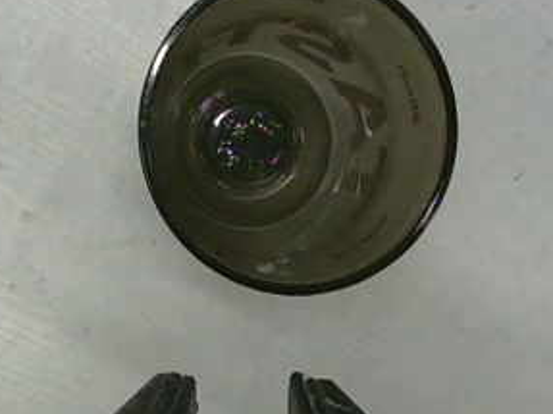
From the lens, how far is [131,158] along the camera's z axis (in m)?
0.290

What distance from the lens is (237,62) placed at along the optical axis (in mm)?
286

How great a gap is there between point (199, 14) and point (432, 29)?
5.52 inches

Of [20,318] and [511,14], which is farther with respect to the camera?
[511,14]

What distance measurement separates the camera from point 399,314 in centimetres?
31.4

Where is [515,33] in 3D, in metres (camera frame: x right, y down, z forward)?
(0.097, -0.070, 0.318)

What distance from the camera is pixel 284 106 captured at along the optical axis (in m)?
0.297

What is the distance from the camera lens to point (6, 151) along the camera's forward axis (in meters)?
0.280

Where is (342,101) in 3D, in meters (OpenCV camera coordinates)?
(0.023, -0.038, 0.278)

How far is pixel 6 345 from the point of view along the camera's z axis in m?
0.284

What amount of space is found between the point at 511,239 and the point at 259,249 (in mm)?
115

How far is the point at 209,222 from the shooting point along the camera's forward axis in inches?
11.20

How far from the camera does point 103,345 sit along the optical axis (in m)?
0.291

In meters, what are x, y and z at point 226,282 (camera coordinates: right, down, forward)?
(-0.020, 0.030, 0.299)

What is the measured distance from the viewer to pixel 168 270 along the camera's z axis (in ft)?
0.966

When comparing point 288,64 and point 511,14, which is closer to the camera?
point 288,64

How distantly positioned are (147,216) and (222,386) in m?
0.074

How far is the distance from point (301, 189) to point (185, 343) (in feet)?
0.249

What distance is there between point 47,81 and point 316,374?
15.6cm

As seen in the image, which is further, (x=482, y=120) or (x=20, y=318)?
(x=482, y=120)

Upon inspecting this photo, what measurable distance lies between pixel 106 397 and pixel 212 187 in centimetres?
9.3
